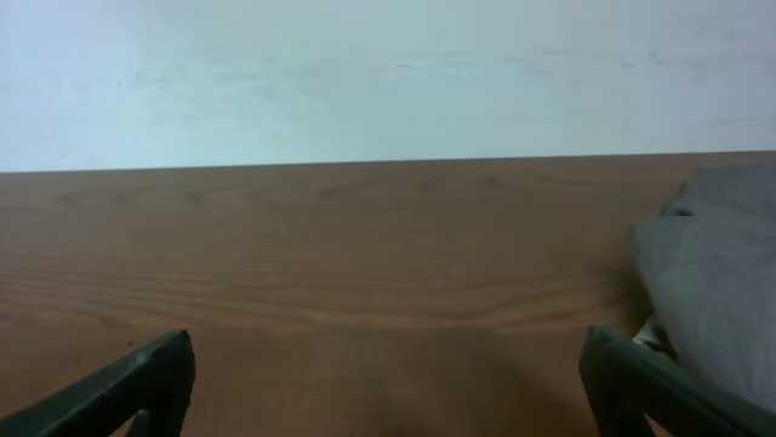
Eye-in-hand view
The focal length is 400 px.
The grey cloth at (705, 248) is to the right of the end effector, true? (yes/no)
Answer:
Yes.
What's the forward offset of the grey cloth from the fingertips along the tool axis (cm)? No need to be exact. Just the number.
Answer:
13
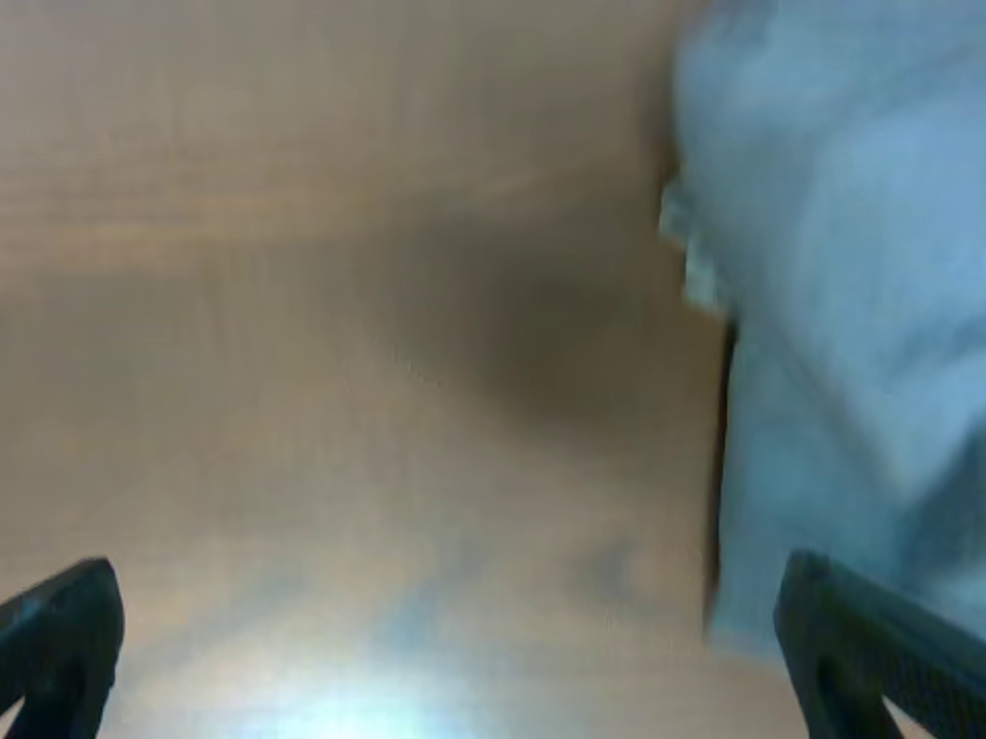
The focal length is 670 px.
The grey cloth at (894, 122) is to the right of the end effector, true? (yes/no)
Answer:
Yes.
What's the forward offset of the grey cloth from the fingertips along the tool axis (cm)? No need to be exact. Just the number.
Answer:
19
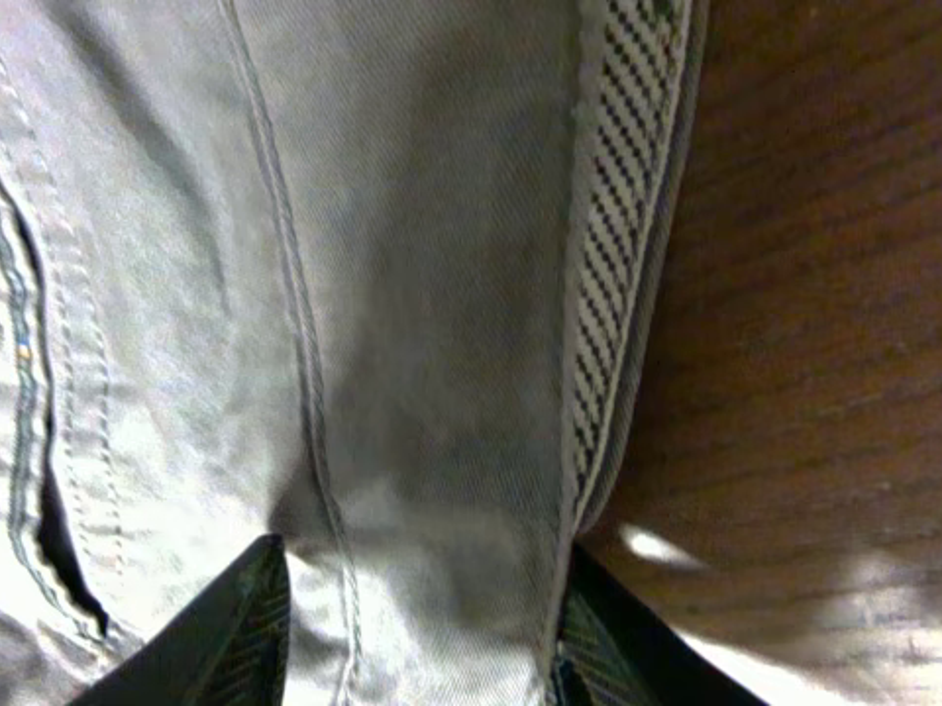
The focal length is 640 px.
The grey cloth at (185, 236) is to the right of the end effector, true? (yes/no)
Answer:
No.
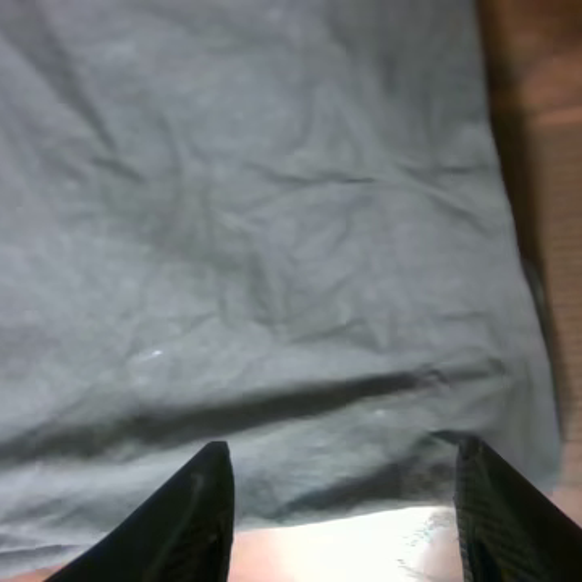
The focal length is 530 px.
The grey cloth at (175, 253) is to the right of the end effector, true? (yes/no)
Answer:
No.
